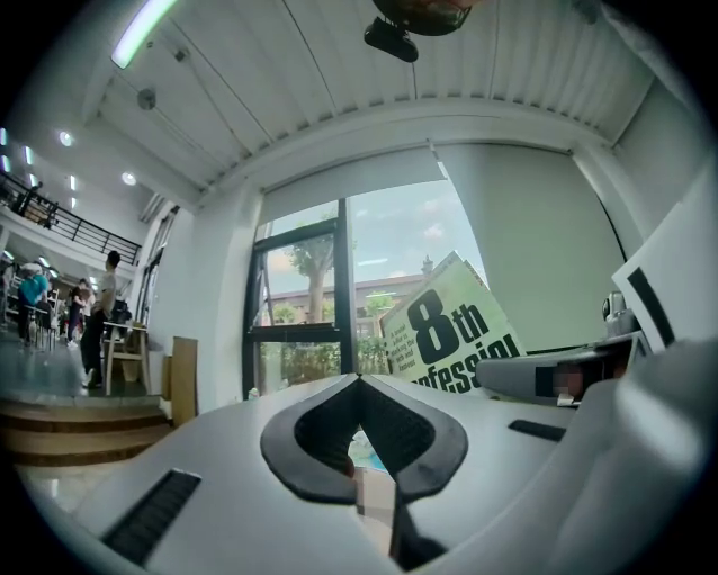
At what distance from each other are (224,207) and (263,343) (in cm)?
144.9

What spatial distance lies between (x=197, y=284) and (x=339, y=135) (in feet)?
6.08

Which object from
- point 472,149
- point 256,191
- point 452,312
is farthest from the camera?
point 256,191

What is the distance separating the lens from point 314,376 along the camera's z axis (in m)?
1.10

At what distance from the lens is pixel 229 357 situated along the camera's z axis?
3.446 feet

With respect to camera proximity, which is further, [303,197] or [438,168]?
[303,197]

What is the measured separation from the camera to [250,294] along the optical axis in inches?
52.30

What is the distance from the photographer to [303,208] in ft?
4.35

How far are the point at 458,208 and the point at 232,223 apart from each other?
1827 mm

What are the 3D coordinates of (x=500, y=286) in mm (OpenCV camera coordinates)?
(781, -8, 787)

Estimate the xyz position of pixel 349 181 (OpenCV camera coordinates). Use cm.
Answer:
(-7.6, -87.2, 126.8)

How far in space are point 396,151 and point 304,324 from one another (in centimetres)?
160.7

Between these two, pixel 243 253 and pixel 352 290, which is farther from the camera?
pixel 243 253

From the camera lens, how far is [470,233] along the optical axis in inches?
36.30

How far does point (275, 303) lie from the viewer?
4.378 feet

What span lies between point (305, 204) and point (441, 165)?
1.15 metres

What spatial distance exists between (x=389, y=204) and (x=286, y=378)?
155.1 centimetres

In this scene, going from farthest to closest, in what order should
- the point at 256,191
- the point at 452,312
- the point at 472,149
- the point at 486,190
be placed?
the point at 256,191 > the point at 472,149 > the point at 486,190 > the point at 452,312

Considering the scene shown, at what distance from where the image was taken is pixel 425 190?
1.13m

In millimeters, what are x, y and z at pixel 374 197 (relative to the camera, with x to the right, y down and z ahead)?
(120, -706, 1239)

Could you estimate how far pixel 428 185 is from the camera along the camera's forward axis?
1.13 metres

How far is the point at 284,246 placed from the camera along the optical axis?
4.730 ft

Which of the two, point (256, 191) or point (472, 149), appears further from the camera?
point (256, 191)
